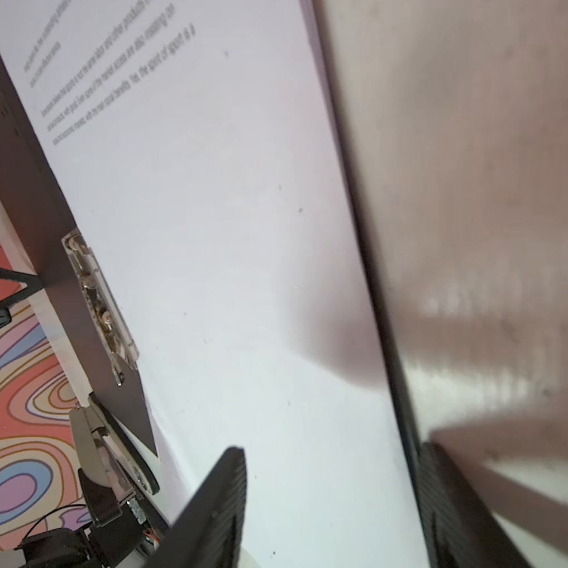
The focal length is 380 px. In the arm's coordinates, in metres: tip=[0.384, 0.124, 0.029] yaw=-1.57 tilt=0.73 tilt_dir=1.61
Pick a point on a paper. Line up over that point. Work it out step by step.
Paper: pixel (152, 36)
Where the gripper would land: (363, 422)
Offset right in the picture ~ -0.074 m
Offset up in the picture ~ 0.089 m
Picture right, in the arm's axes = (cos(yaw), sin(yaw)) = (cos(-1.57), sin(-1.57)) = (0.001, -1.000)
Picture up, in the arm's axes = (-sin(yaw), cos(yaw)) = (1.000, 0.001)
Move = offset right * picture right + offset up * picture up = -0.074 * (0.001, -1.000) + 0.089 * (1.000, 0.001) = (0.089, 0.074) m
Goal = tip + move = (0.384, 0.124) + (0.089, 0.074) = (0.473, 0.198) m
Length of the move = sqrt(0.089**2 + 0.074**2) = 0.116 m
Lined up before moving (within 0.02 m)? 0.116 >= 0.02, so no
